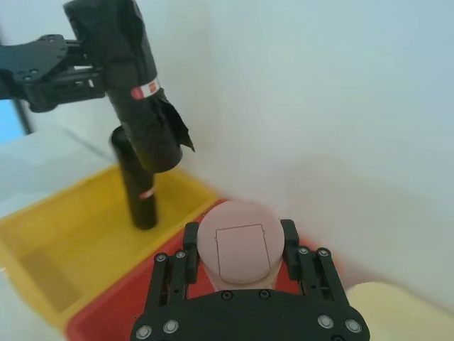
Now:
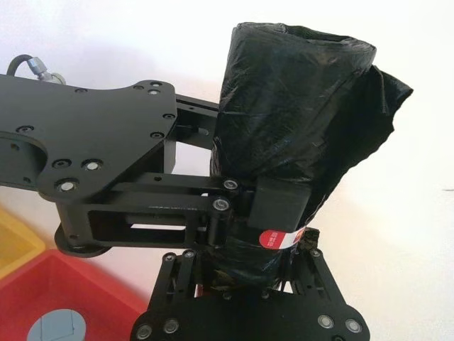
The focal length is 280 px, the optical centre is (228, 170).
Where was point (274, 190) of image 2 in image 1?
moved
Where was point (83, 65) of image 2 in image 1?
[250, 19]
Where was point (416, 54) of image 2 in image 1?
out of view
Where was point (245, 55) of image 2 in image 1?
on the gripper
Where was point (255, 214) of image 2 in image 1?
moved
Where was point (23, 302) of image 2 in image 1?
hidden
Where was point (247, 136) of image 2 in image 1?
moved
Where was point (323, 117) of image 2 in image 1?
moved
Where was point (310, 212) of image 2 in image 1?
on the gripper
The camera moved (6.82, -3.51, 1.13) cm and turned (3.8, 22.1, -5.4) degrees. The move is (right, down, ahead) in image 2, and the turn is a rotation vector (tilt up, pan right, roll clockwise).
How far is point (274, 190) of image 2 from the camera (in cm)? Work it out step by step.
Same point in image 1: it moved, so can't triangulate
Depth ≈ 9.3 cm
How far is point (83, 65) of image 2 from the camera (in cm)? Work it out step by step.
Same point in image 1: (250, 19)
Lens distortion: small
Without the rotation = (250, 19) rotated by (-3.8, -22.1, 5.4) degrees = (154, 35)
Parallax in x = 154 − 83 = 71 px
Pixels from centre = 154 − 228 = -74 px
Depth = (focal length × move right − pixels from centre × move ahead) / parallax = (280 × 6.82 − (-74) × 1.13) / 71 = (1909.6 − (-83.62)) / 71 = 1993.22 / 71 = 28.1 cm
